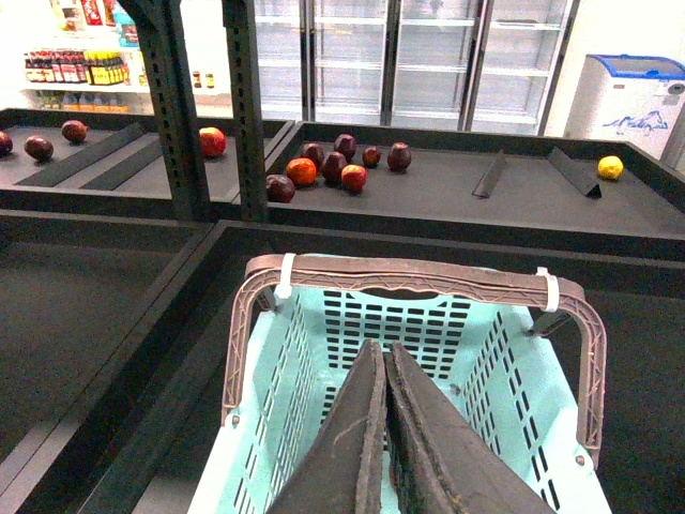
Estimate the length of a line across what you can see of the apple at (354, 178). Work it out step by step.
Real span ≈ 7.4 cm
Edges: (354, 165), (354, 192)
Apparent span = 192 − 165 = 27 px
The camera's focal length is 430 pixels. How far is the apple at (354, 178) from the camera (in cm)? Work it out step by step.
Distance = focal length × real span / apparent span = 430 × 7.4 / 27 = 117.9 cm
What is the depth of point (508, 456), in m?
0.417
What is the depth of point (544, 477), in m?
0.349
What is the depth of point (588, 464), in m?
0.310
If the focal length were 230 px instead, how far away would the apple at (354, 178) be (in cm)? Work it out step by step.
Distance = focal length × real span / apparent span = 230 × 7.4 / 27 = 63.0 cm
